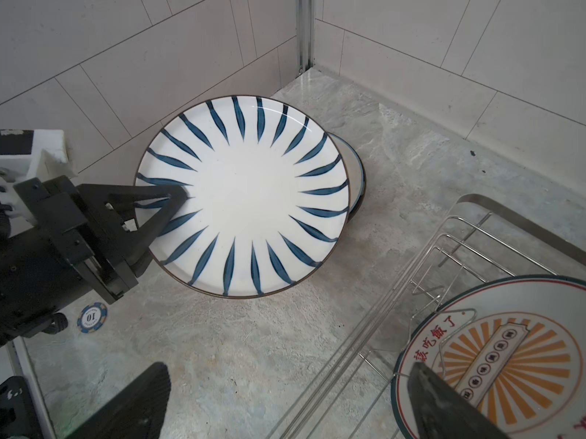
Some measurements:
Please report the distance between the lens and the spot at pixel (100, 343). Answer in cm.

32.2

From this vantage point, how far off is the spot at pixel (319, 183)? Answer in cm.

25.5

Is the spot at pixel (483, 307) more distant from the camera than 10 cm?

Yes.

